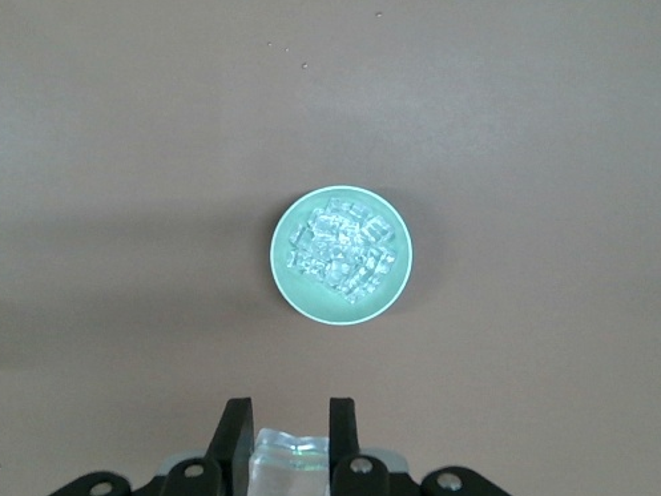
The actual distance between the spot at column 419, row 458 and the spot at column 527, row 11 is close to 0.486 meters.
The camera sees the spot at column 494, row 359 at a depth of 0.564 meters.
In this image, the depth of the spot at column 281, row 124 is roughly 0.518 meters.
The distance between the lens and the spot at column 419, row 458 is 0.584 meters.
